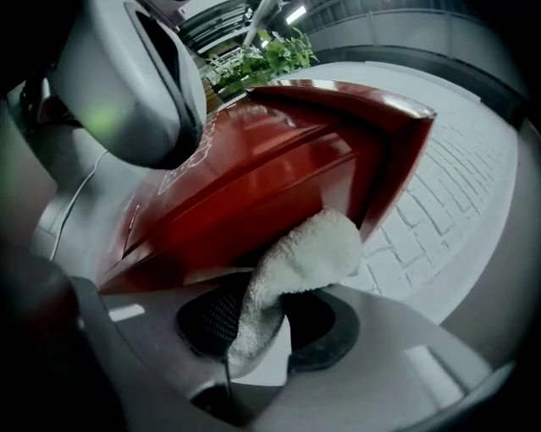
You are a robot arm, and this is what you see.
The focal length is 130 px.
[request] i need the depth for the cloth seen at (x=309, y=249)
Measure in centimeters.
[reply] It's about 7.2 cm away.
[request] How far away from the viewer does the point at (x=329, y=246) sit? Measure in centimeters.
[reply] It's about 7.2 cm away.
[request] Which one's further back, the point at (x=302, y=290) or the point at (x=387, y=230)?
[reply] The point at (x=387, y=230) is the more distant one.
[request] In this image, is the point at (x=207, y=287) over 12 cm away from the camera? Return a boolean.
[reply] false
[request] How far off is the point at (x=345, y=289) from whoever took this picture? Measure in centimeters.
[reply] Depth: 6.7 cm.
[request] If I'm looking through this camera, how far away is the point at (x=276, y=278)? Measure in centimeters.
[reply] The point at (x=276, y=278) sits about 7.3 cm away.
